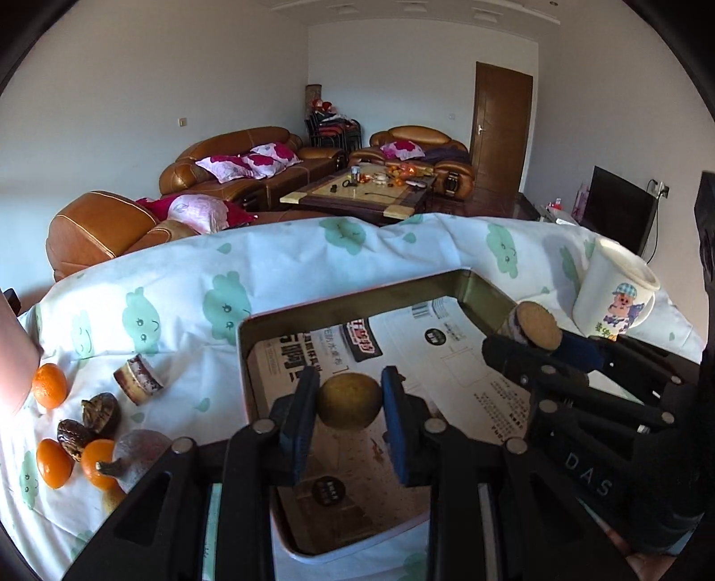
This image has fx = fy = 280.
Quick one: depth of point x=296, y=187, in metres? 2.382 metres
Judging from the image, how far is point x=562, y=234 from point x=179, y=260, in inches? 18.3 inches
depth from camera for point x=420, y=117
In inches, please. 128.5 inches
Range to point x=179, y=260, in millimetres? 213 millimetres
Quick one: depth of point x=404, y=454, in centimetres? 7.0 centimetres
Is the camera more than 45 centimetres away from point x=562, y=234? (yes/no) No
